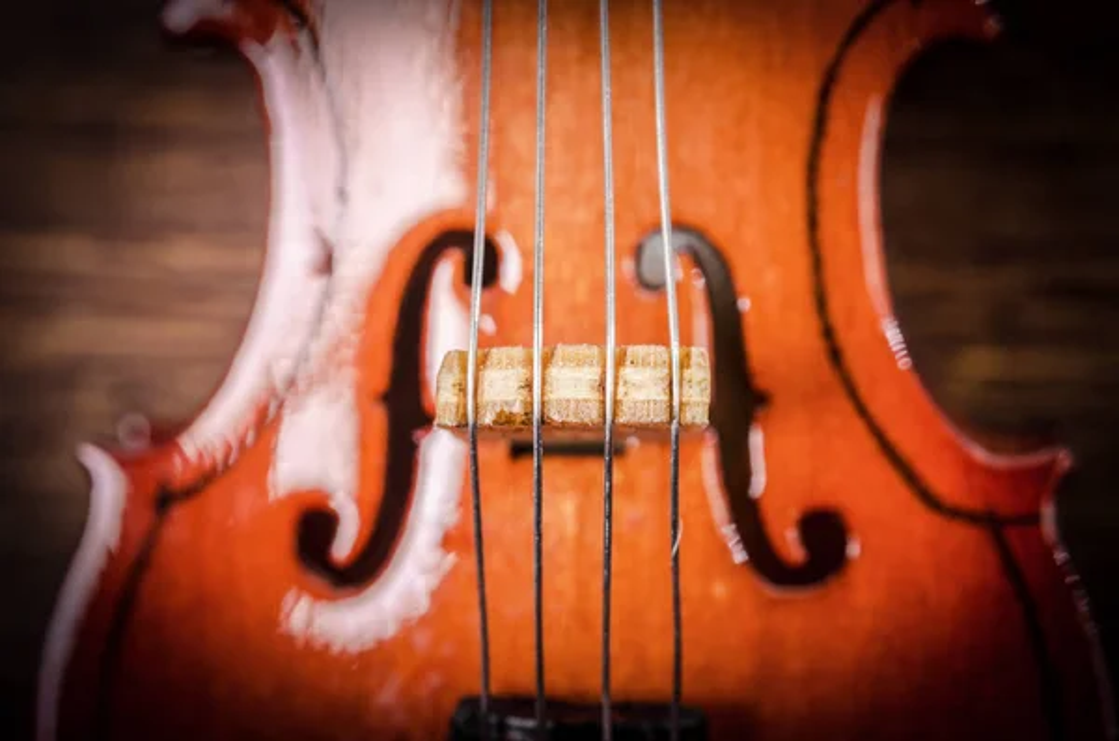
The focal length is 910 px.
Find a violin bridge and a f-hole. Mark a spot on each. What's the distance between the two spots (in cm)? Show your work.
Violin bridge: at (575, 389), depth: about 3.4 cm
F-hole: at (741, 420), depth: about 4.1 cm
Difference in the image plane: about 0.8 cm
Depth difference = 4.1 - 3.4 = 0.7 cm
Total distance = sqrt(difference in the image plane^2 + depth difference^2) = sqrt(0.8^2 + 0.7^2) = 1.1 cm
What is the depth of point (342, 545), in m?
0.041
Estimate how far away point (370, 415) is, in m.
0.042
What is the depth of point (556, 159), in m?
0.042
